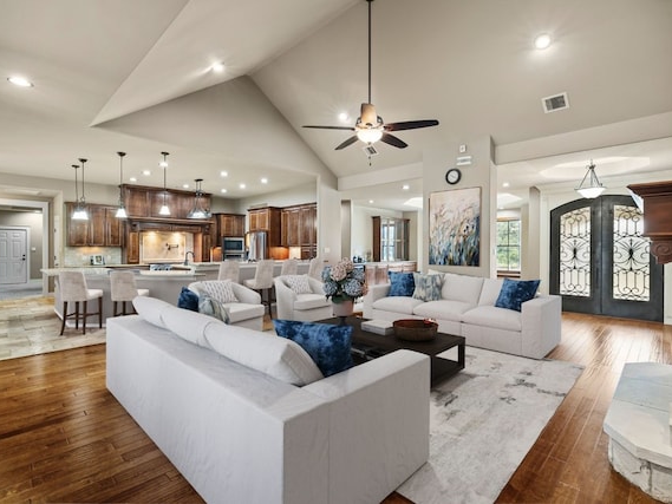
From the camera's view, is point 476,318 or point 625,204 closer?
point 476,318

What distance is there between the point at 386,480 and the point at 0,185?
9.62m

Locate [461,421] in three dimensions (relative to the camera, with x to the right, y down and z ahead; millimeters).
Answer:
(896, 1214, 2476)

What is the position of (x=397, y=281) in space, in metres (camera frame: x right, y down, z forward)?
(0.97, 0.46, 5.46)

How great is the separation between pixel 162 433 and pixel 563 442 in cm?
252

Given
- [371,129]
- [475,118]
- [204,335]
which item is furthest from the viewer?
[475,118]

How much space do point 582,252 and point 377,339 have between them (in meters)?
5.59

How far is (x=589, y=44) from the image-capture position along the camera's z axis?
148 inches

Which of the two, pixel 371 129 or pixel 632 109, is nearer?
pixel 371 129

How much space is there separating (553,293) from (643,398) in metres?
5.31

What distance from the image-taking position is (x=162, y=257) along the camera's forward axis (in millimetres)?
10121

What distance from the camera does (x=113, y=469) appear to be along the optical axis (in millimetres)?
2023

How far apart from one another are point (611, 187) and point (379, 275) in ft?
17.6

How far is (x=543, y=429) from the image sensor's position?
2.39 meters

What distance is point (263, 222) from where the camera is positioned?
9892mm

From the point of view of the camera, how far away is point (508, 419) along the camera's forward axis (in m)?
2.51

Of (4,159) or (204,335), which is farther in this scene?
(4,159)

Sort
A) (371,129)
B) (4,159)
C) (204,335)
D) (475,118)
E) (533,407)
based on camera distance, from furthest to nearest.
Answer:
(4,159) → (475,118) → (371,129) → (533,407) → (204,335)

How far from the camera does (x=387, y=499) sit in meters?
1.73

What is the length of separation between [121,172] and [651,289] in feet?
34.5

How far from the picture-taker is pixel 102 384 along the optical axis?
325cm

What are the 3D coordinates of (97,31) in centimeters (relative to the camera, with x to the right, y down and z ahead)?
(-175, -162, 264)

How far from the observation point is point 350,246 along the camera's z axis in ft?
31.6
